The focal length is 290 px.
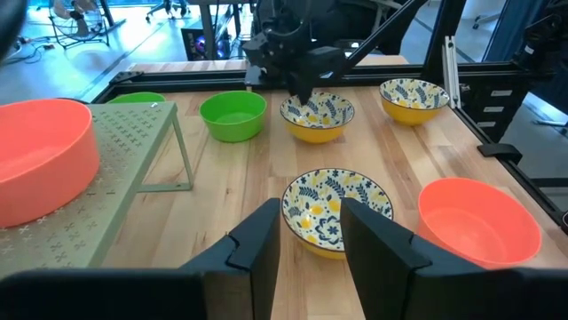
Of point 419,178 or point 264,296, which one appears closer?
point 264,296

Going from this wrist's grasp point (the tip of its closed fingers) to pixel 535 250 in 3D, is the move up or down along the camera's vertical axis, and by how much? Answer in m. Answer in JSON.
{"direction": "down", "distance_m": 0.066}

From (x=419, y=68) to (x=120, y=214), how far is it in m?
0.698

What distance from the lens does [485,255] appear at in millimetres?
324

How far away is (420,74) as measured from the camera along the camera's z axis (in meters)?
0.676

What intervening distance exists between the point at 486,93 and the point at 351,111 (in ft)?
1.365

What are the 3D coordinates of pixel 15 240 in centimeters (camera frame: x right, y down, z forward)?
(-18.4, 5.2, 19.3)

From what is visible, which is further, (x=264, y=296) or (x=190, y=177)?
(x=190, y=177)

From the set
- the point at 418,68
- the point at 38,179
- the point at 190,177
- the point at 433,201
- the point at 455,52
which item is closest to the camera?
the point at 38,179

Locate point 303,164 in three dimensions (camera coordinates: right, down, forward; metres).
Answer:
(0.028, 0.002, 0.458)

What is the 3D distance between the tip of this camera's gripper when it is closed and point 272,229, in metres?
0.030

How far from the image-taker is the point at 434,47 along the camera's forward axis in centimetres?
61.3

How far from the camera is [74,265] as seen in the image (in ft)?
0.583

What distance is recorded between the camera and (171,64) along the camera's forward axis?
776 millimetres

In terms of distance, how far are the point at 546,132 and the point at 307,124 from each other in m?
2.276

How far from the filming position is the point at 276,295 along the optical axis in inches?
11.71

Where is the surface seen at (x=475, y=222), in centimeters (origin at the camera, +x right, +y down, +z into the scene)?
(23.7, 7.5, 35.8)

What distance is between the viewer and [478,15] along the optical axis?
3.566 meters

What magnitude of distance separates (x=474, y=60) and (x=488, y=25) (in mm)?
1201

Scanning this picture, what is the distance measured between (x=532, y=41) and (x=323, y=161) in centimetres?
57.8

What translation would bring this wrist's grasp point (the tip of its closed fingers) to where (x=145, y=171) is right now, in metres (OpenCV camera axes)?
(-0.138, -0.012, 0.152)

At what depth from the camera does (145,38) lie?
3.656 m

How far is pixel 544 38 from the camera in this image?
1.982 ft

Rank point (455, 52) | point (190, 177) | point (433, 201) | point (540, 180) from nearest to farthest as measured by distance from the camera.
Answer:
point (433, 201) → point (190, 177) → point (455, 52) → point (540, 180)

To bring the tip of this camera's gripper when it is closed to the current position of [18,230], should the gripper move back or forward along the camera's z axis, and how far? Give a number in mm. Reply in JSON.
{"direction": "forward", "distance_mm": 90}

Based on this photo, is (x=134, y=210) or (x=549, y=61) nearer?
(x=134, y=210)

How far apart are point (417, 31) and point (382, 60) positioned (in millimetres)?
3108
